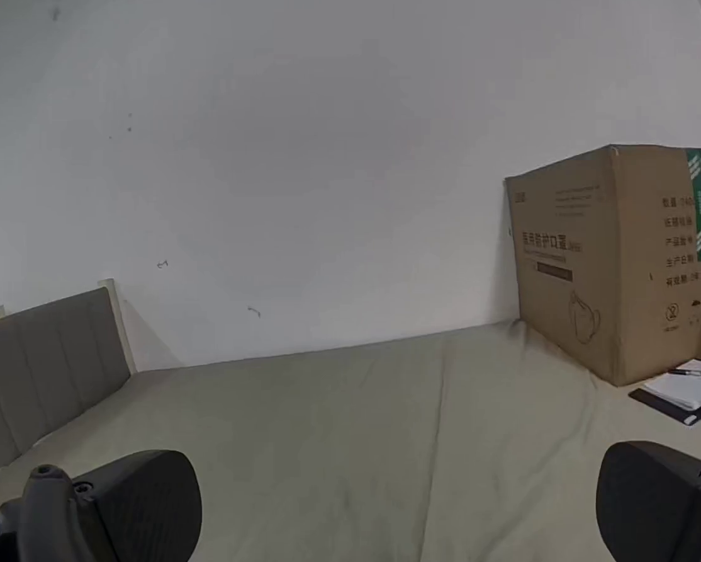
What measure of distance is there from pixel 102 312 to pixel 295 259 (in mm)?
768

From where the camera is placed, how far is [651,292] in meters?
0.541

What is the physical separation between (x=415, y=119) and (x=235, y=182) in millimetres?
638

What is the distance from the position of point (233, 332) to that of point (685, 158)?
141.3 cm

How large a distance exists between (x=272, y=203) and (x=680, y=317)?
47.10 inches

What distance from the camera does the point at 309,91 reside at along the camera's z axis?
1100mm

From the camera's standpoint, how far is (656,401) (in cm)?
47.6

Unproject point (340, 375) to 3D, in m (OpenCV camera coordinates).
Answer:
(-0.030, 0.257, 0.962)

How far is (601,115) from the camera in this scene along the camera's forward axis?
1.012 metres

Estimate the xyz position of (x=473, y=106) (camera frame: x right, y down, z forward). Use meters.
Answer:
(0.401, -0.590, 1.065)

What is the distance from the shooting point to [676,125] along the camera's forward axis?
0.967 m

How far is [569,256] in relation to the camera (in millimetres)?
754

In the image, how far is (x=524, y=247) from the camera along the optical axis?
104.5cm

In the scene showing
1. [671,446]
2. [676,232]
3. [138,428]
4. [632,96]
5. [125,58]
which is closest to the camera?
[671,446]

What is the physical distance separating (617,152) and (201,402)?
1136mm

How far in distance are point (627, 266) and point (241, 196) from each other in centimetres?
112.3

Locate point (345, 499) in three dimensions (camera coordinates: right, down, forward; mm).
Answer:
(-15, 321, 466)

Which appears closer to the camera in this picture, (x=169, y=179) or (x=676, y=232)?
(x=676, y=232)

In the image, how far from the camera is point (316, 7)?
104.7cm

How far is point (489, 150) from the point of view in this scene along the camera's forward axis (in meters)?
1.086

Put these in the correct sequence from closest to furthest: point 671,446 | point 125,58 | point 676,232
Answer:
1. point 671,446
2. point 676,232
3. point 125,58

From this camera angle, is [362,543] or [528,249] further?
[528,249]
